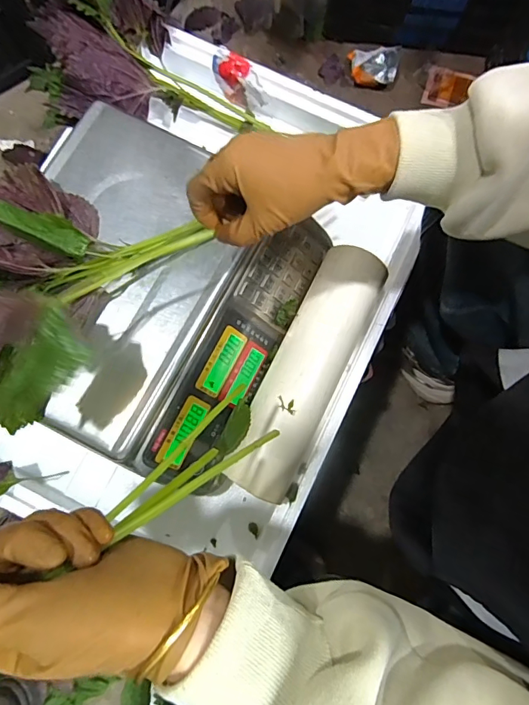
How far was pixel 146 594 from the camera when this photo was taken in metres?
0.207

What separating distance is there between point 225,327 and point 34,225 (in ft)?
0.645

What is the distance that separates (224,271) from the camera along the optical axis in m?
0.454

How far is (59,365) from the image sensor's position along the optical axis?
334mm

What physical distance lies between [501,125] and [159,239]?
291 millimetres

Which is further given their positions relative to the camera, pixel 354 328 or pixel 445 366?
pixel 445 366

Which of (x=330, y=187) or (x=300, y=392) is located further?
(x=300, y=392)

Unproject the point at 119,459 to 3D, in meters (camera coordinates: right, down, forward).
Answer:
(-0.136, 0.101, 0.426)

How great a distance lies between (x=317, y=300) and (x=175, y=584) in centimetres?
32.7

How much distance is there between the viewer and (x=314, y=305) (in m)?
0.480

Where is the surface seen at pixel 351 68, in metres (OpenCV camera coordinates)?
(0.174, -0.565, 0.900)

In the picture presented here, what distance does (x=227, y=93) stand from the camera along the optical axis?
61.0cm

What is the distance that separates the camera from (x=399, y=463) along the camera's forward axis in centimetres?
77.1

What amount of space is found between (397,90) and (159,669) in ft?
3.455

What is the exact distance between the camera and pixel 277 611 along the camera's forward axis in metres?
0.234

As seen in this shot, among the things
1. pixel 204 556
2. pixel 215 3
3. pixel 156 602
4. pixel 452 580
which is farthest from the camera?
pixel 215 3

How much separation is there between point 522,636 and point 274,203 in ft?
1.022

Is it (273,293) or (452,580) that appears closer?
(452,580)

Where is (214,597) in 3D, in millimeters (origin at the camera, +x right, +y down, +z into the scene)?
(-25, 122, 225)

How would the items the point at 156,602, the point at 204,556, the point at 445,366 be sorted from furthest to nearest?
the point at 445,366 > the point at 204,556 > the point at 156,602

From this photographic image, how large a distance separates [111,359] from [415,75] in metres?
0.909

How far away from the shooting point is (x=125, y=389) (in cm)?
42.8

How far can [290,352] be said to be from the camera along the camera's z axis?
0.475 m
